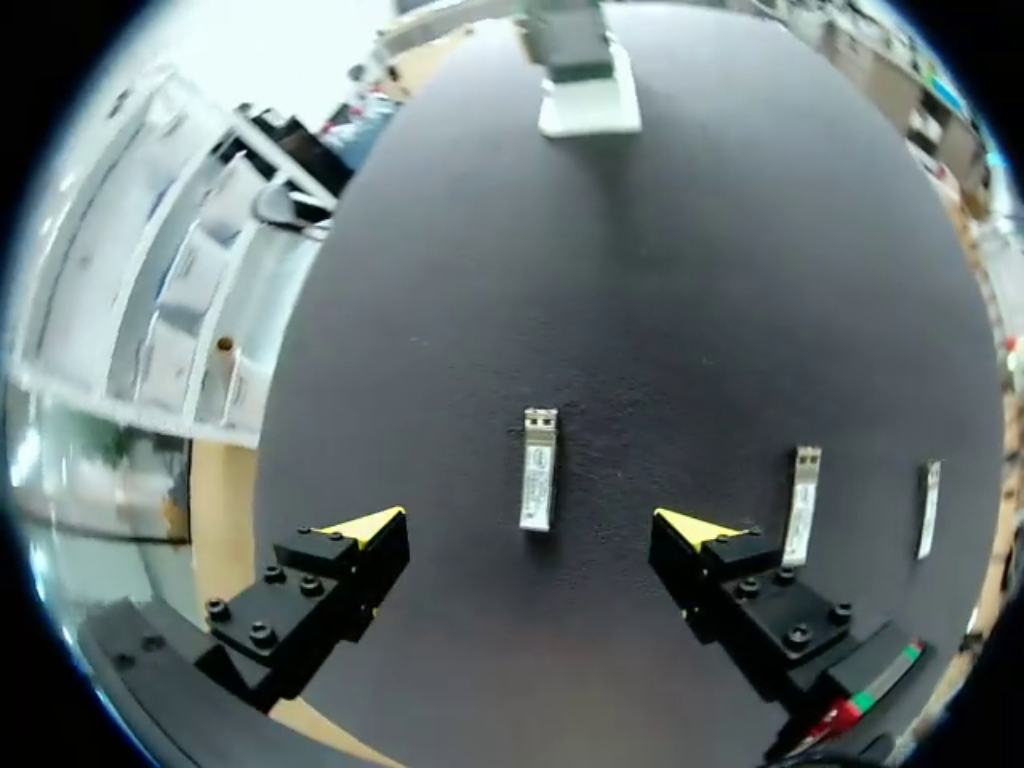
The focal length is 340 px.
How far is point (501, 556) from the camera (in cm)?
14.7
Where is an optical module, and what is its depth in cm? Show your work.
Position in the image: (540, 468)
Endpoints: (535, 532), (541, 408)
Span in the image = √((541 − 535)² + (532 − 408)²) = 124 px
Actual span ≈ 5.7 cm
Distance = focal length × actual span / span in the image = 340 × 5.7 / 124 = 15.6 cm
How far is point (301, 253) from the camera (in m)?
1.269
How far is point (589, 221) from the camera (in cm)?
18.1
